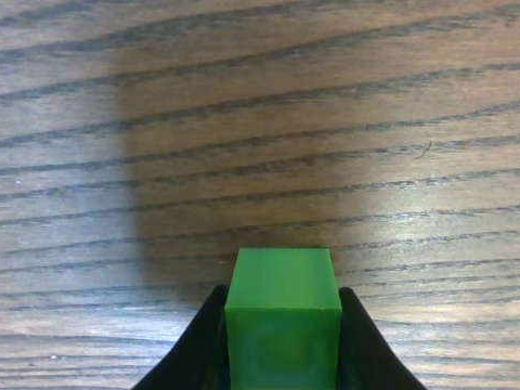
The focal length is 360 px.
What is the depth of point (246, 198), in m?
0.10
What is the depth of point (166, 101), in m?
0.09
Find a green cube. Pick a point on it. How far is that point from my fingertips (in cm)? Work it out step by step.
Where the fingertips would meet: pixel (282, 307), depth ≈ 9.9 cm
Green cube: pixel (284, 301), depth ≈ 7.8 cm
Forward = object depth − fingertip depth = 7.8 − 9.9 = -2.1 cm
Right of the fingertips ≈ 0.0 cm
Down from the fingertips ≈ -0.8 cm
Straight-line distance = √(forward² + right² + down²) = √((-2.1)² + 0.0² + (-0.8)²) = 2.2 cm
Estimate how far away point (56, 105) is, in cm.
9.4
